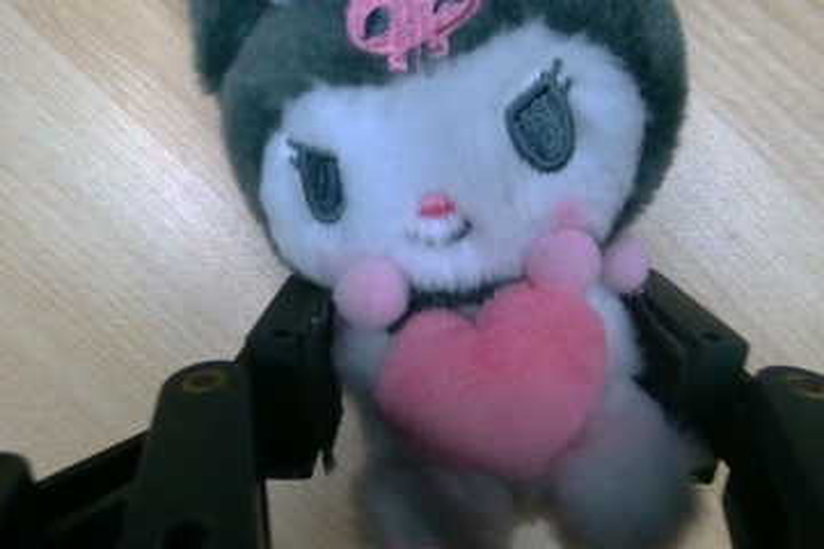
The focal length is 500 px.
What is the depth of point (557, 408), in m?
0.070
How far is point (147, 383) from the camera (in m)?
0.118
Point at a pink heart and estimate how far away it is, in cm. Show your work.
Pixel: (488, 383)
Opposite edges: (390, 351), (593, 398)
Apparent size = √((593 − 390)² + (398 − 351)²) = 208 px
Actual size ≈ 3.0 cm
Depth = focal length × actual size / apparent size = 500 × 3.0 / 208 = 7.2 cm
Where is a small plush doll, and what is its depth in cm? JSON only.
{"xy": [452, 129], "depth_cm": 7.0}
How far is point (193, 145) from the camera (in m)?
0.112
